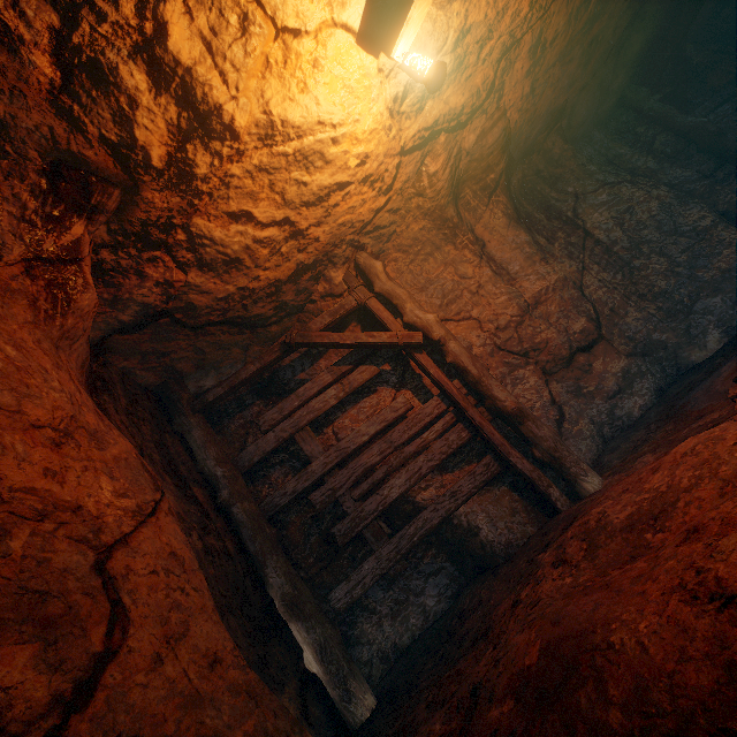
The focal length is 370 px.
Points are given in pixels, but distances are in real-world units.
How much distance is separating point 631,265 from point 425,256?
12.0ft

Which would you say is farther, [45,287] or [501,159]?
[501,159]

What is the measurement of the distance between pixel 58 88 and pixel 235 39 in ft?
4.16

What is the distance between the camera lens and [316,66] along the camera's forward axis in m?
3.31

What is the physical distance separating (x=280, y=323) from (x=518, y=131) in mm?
4952

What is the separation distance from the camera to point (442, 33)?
3975mm

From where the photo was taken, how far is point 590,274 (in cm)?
646

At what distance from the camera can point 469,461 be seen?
5035 millimetres

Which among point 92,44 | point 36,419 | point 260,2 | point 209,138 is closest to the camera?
point 36,419

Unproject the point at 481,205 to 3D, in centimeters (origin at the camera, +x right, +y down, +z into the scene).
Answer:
(193, -277, 627)

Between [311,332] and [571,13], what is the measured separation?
5.46m

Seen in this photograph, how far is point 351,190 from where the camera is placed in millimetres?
4641

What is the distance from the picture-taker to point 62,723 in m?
1.47

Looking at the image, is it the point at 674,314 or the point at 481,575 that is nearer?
the point at 481,575

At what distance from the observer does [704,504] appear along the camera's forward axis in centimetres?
218

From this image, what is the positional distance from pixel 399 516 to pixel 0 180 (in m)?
5.00

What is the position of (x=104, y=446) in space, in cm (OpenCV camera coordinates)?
(-191, 56, 267)

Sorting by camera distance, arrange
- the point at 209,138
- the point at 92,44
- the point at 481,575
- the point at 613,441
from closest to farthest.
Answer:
the point at 92,44
the point at 209,138
the point at 481,575
the point at 613,441

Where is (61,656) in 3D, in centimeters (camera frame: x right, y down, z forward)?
(-134, 126, 161)

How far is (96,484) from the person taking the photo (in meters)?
2.39

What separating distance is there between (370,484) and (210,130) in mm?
4062

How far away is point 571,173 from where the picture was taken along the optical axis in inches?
275

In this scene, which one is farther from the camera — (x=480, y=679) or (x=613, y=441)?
(x=613, y=441)
